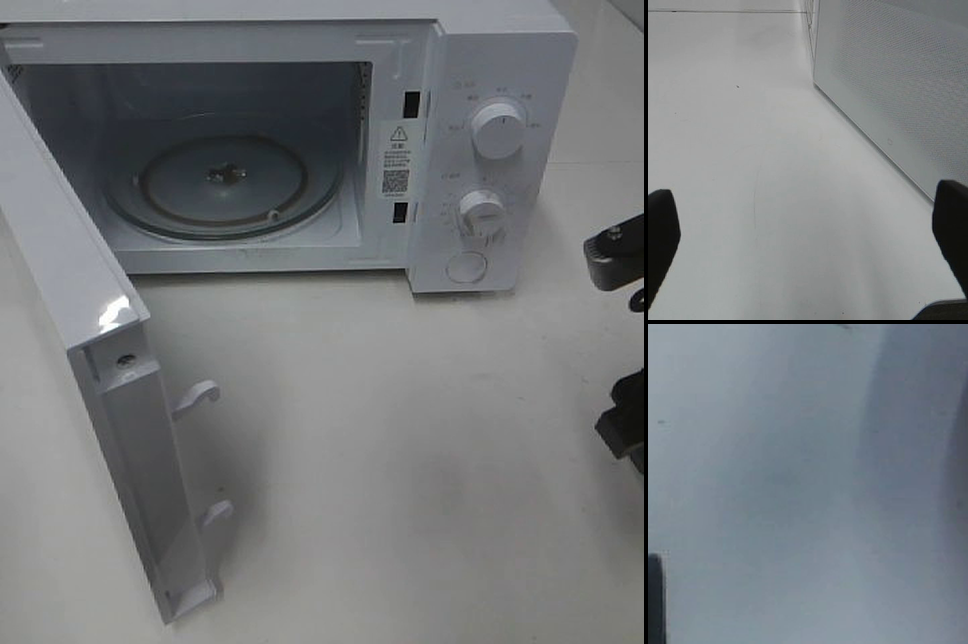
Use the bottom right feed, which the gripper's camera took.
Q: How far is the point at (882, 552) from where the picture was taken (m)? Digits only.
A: 0.220
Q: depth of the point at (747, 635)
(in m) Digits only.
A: 0.222
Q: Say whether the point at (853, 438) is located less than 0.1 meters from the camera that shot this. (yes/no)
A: no
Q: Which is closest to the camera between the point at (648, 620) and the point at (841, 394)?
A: point at (648, 620)
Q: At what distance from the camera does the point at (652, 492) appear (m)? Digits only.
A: 0.210
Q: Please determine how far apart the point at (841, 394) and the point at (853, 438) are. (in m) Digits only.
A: 0.012
